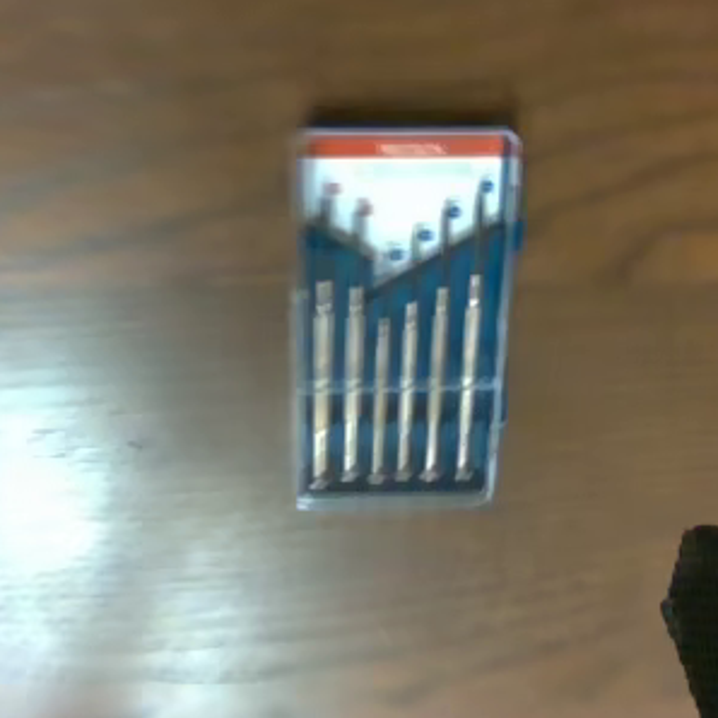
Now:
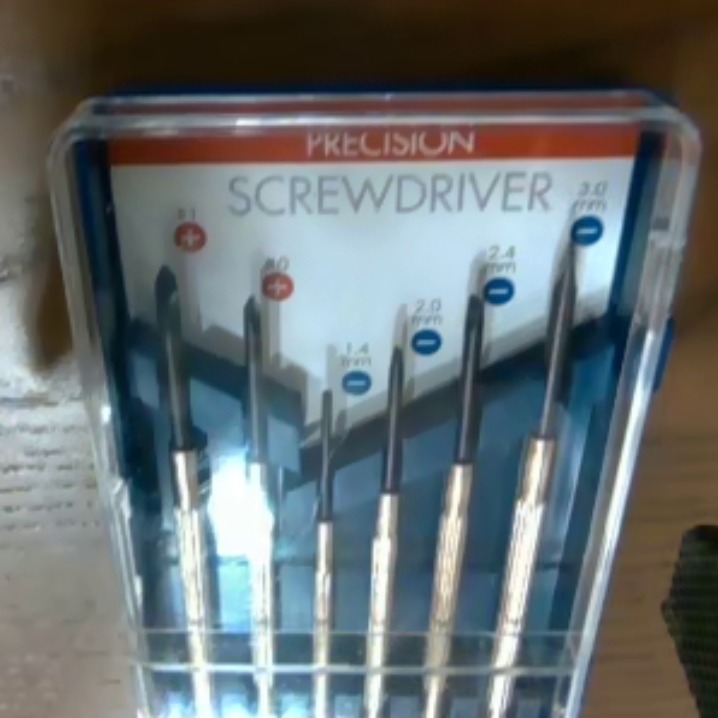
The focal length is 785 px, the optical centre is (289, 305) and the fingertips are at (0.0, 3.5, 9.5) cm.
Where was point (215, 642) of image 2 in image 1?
[334, 378]
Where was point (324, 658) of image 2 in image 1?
[381, 385]
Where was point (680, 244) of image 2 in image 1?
[521, 193]
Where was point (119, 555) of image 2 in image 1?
[296, 328]
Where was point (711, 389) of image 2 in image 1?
[543, 262]
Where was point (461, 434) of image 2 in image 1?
[442, 276]
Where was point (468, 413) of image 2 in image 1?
[444, 266]
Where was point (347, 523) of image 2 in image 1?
[394, 317]
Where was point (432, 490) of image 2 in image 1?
[430, 300]
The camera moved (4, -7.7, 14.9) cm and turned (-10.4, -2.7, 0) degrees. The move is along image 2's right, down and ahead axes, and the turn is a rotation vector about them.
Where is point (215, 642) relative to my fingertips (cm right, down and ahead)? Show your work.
In image 1: (334, 378)
Lens distortion: small
Without the rotation = (334, 378) rotated by (10.4, 2.7, 0) degrees = (371, 235)
Parallax in y = 235 − 642 = -407 px
Pixels from centre = 235 − 305 = -70 px
Depth = (focal length × move down − pixels from centre × move ahead) / parallax = (785 × (-7.7) − (-70) × 14.9) / (-407) = (-6044.5 − (-1043)) / (-407) = -5001.5 / (-407) = 12.3 cm
Right of the camera = (x − centre x) × depth / focal length = (215 − 289) × 12.3 / 785 = -1.2 cm
Down from the camera = (y − centre y) × depth / focal length = (642 − 305) × 12.3 / 785 = 5.3 cm
From the fingertips = (right, down, depth) − fingertips = (-1.2, 5.3, 12.3) − (0.0, 3.5, 9.5) = (-1.2, 1.8, 2.8) cm
Between the fingers? no
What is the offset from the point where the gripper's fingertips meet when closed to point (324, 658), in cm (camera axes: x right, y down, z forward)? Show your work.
In image 1: (381, 385)
Lens distortion: small
Without the rotation = (381, 385) rotated by (10.4, 2.7, 0) degrees = (419, 242)
Parallax in y = 242 − 658 = -416 px
Pixels from centre = 242 − 305 = -63 px
Depth = (focal length × move down − pixels from centre × move ahead) / parallax = (785 × (-7.7) − (-63) × 14.9) / (-416) = (-6044.5 − (-938.7)) / (-416) = -5105.8 / (-416) = 12.3 cm
Right of the camera = (x − centre x) × depth / focal length = (324 − 289) × 12.3 / 785 = 0.5 cm
Down from the camera = (y − centre y) × depth / focal length = (658 − 305) × 12.3 / 785 = 5.5 cm
From the fingertips = (right, down, depth) − fingertips = (0.5, 5.5, 12.3) − (0.0, 3.5, 9.5) = (0.5, 2.0, 2.8) cm
Between the fingers? no
